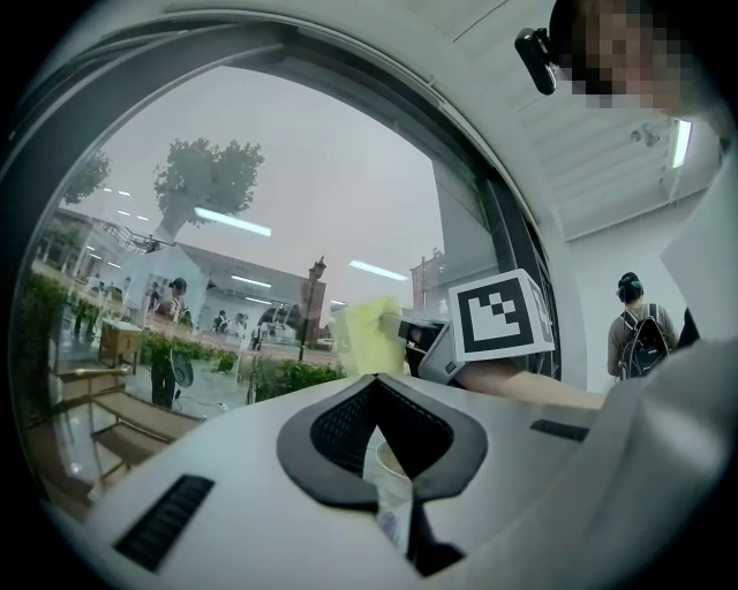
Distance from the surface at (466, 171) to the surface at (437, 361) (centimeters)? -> Approximately 155.9 centimeters.
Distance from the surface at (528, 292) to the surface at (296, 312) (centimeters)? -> Approximately 51.7 centimeters.
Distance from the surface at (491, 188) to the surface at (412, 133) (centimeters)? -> Approximately 71.4 centimeters.
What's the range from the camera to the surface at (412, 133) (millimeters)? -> Somewhere near 891 millimeters.
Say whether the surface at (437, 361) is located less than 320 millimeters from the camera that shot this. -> yes
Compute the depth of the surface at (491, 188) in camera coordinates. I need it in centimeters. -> 105.7 centimeters.
